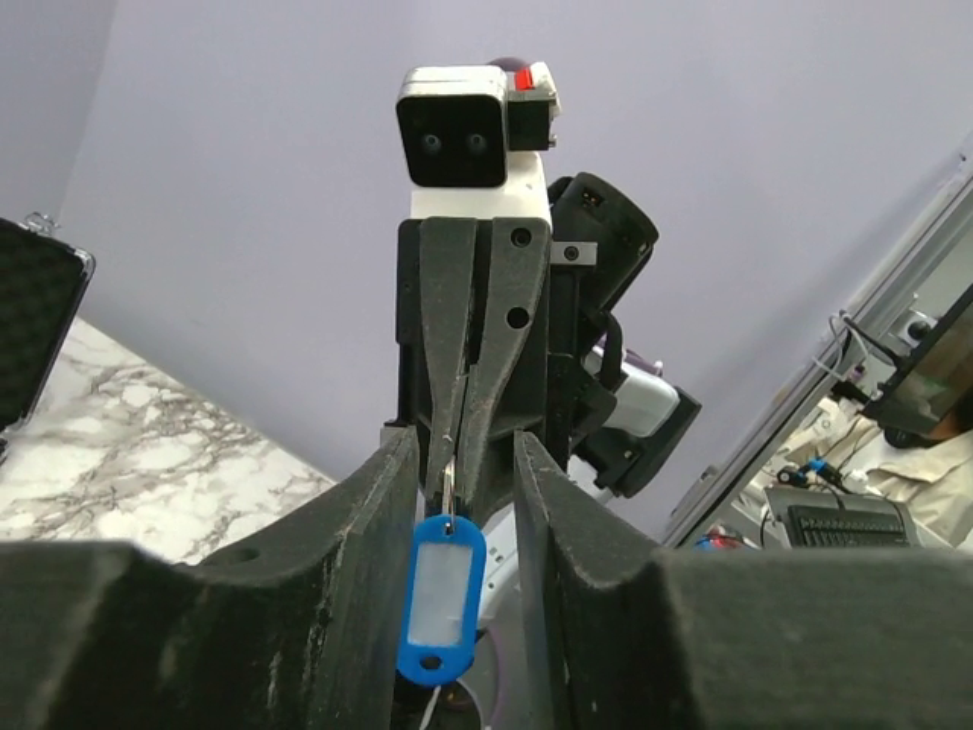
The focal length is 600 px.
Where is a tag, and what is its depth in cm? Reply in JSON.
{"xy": [447, 563], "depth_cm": 15.4}
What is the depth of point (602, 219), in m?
0.304
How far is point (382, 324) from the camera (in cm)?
86.8
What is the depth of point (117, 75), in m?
0.827
